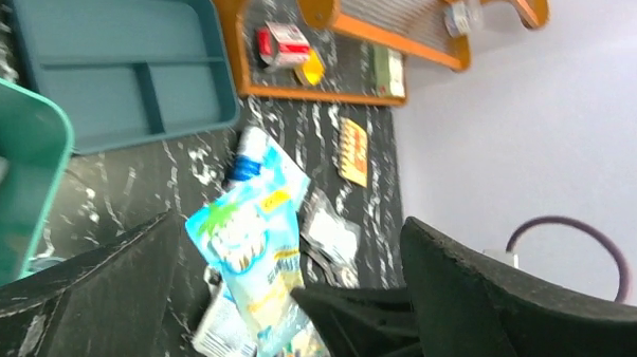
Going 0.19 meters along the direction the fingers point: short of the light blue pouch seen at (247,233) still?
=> no
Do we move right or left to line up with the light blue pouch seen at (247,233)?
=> Left, no doubt.
